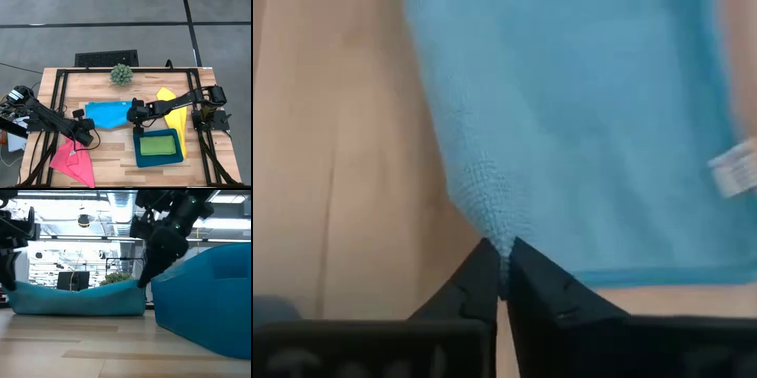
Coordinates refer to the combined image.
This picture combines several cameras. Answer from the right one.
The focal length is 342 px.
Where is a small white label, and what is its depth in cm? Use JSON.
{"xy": [735, 167], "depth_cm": 18.7}
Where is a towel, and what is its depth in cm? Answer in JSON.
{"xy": [588, 136], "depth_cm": 18.4}
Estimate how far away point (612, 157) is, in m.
0.18
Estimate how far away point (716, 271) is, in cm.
17.6
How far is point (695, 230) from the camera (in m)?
0.18
